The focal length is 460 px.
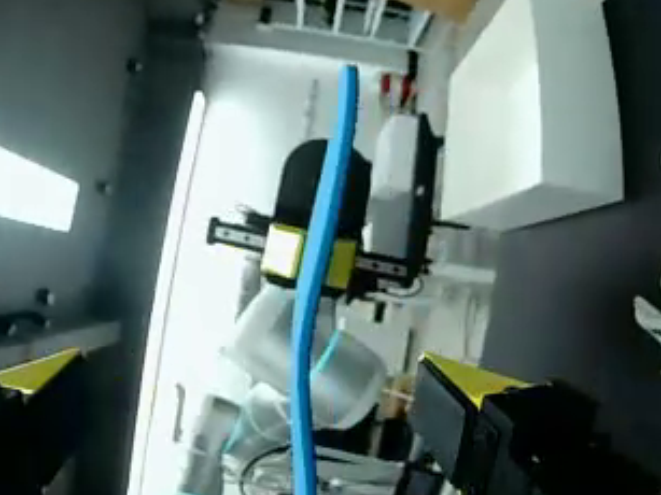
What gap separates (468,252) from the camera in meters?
2.752

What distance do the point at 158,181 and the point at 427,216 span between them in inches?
148.58

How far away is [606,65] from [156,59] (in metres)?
5.225

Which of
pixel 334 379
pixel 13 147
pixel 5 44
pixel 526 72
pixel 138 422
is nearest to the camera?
pixel 334 379

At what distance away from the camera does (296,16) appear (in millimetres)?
4777

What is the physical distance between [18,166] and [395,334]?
3.195m

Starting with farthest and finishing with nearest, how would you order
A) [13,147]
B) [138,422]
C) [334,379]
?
[138,422], [13,147], [334,379]

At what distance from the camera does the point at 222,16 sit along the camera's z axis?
4783 mm

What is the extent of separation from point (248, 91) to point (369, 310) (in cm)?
271.9

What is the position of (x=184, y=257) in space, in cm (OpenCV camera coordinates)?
(-156.4, 11.9, 472.9)

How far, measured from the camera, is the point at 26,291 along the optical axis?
3219 mm

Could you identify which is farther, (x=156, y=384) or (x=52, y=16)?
(x=156, y=384)

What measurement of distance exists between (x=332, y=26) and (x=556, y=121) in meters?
4.814

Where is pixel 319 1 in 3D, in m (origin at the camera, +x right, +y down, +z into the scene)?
(-0.041, -2.683, 4.491)

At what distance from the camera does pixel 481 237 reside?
2587 mm

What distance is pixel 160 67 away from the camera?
4.731m

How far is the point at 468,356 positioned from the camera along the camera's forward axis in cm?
273.1

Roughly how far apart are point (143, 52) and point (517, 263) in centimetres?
510.5

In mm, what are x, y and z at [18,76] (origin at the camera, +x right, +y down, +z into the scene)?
(-2236, -1217, 2565)

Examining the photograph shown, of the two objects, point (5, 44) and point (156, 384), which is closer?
point (5, 44)

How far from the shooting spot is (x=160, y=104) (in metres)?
4.721

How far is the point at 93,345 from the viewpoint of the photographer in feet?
13.301
